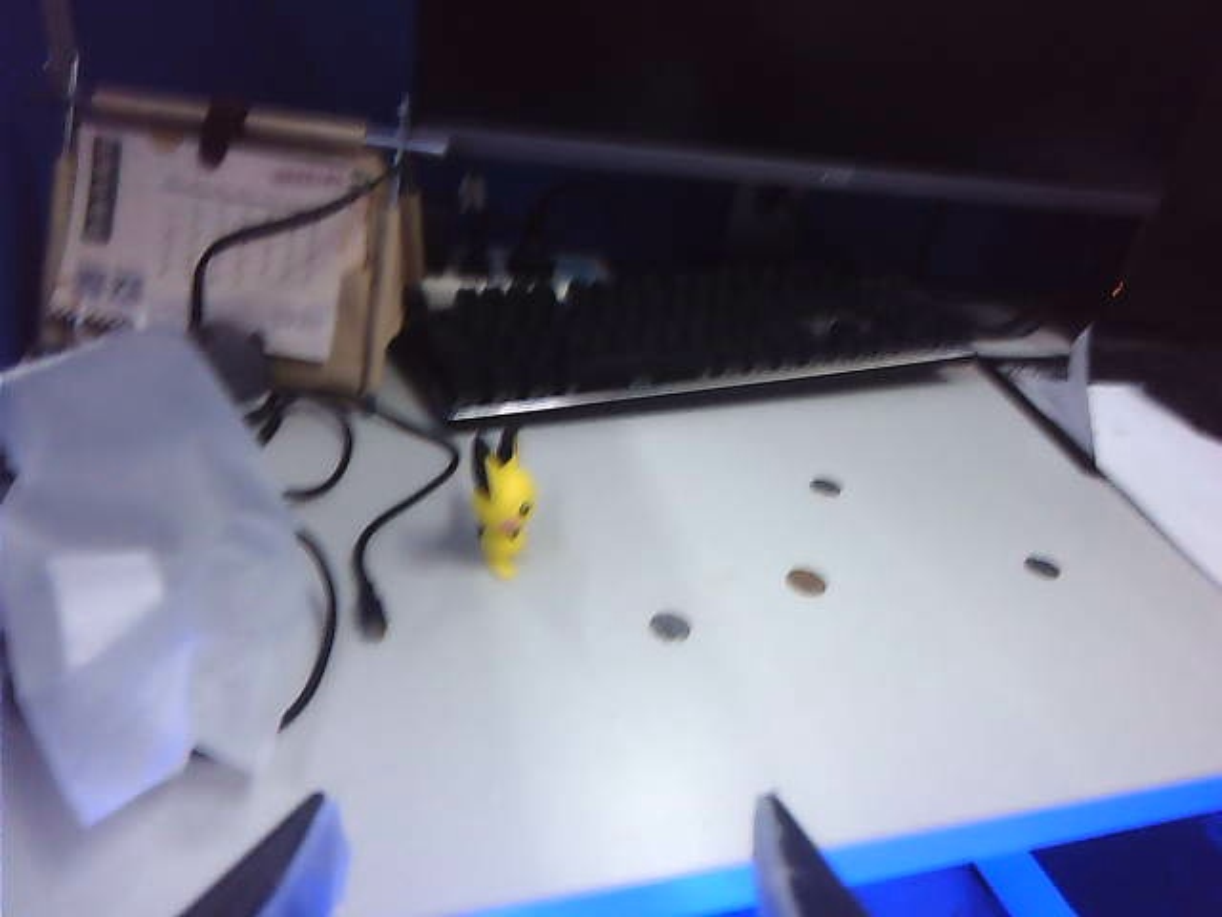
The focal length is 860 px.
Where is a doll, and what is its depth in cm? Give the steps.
Pixel: (501, 512)
Opposite edges: (504, 430), (504, 577)
Size in pixels = 577 - 430 = 147 px
Real size ~ 7.1 cm
Distance from the camera = focal length * real size / size in pixels = 860 * 7.1 / 147 = 41.5 cm
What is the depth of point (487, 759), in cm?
32.1
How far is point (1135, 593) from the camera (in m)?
0.470
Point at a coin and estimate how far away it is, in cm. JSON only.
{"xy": [806, 583], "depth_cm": 43.8}
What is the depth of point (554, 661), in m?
0.368
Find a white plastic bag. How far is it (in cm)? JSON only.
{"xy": [115, 575], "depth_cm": 33.5}
